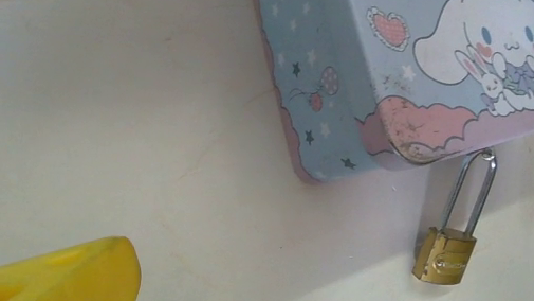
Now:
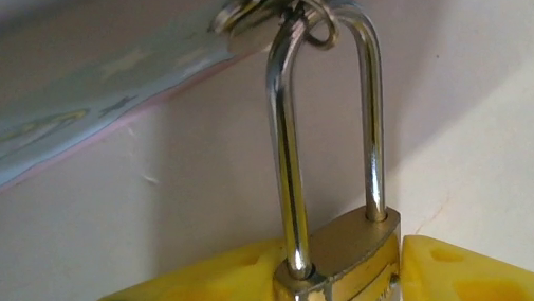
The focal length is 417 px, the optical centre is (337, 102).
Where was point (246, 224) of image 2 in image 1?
[419, 220]
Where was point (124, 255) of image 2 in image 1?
[382, 213]
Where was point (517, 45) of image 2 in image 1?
[526, 187]
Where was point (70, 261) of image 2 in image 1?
[368, 207]
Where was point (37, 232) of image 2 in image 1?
[361, 193]
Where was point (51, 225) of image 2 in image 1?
[365, 192]
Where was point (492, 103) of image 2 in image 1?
[511, 209]
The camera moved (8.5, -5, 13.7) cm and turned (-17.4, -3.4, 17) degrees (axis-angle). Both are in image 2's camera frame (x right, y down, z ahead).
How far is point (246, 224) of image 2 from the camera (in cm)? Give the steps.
Same point in image 1: (419, 220)
Lens distortion: small
With the camera's turn undone = (419, 220) rotated by (17.4, 3.4, -17) degrees = (454, 61)
Parallax in x = 454 - 246 = 208 px
Pixels from centre = 454 - 337 = 117 px
Depth = (focal length * move right - pixels from centre * move ahead) / parallax = (417 * 8.5 - 117 * 13.7) / 208 = (3544.5 - 1602.9) / 208 = 1941.6 / 208 = 9.3 cm
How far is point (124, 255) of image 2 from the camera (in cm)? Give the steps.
Same point in image 1: (382, 213)
Lens distortion: small
With the camera's turn undone = (382, 213) rotated by (17.4, 3.4, -17) degrees = (417, 65)
Parallax in x = 417 - 124 = 293 px
Pixels from centre = 417 - 337 = 80 px
Depth = (focal length * move right - pixels from centre * move ahead) / parallax = (417 * 8.5 - 80 * 13.7) / 293 = (3544.5 - 1096) / 293 = 2448.5 / 293 = 8.4 cm
